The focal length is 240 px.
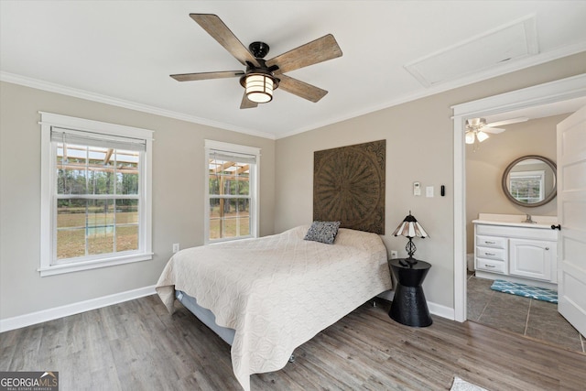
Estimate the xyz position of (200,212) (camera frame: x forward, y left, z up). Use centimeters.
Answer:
(373, 142, -27)

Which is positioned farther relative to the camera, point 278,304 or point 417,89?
point 417,89

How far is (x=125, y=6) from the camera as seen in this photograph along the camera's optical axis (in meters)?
1.56

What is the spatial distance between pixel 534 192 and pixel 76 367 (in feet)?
19.4

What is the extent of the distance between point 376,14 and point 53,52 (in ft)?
8.60

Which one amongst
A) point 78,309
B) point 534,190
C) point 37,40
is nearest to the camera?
point 37,40

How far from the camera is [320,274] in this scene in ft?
6.91

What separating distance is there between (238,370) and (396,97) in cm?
313

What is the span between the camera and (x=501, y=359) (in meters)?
1.92

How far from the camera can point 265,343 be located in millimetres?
1630

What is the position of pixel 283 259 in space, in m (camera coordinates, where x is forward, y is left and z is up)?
(2.33, 0.09, -0.62)

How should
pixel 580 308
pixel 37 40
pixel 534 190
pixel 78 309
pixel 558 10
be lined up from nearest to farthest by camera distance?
pixel 558 10 < pixel 37 40 < pixel 580 308 < pixel 78 309 < pixel 534 190

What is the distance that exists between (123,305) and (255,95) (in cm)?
292

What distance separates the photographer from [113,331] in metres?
2.34

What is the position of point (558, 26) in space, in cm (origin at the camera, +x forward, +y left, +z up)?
(173, -190, 121)

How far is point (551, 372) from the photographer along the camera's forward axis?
1.77m

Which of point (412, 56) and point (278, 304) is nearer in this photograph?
point (278, 304)

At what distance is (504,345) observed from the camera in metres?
2.09

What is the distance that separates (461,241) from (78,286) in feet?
13.9

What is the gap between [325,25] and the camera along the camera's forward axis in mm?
1714

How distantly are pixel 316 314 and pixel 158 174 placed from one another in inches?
108

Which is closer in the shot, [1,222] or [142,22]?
[142,22]

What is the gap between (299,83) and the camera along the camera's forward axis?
205cm
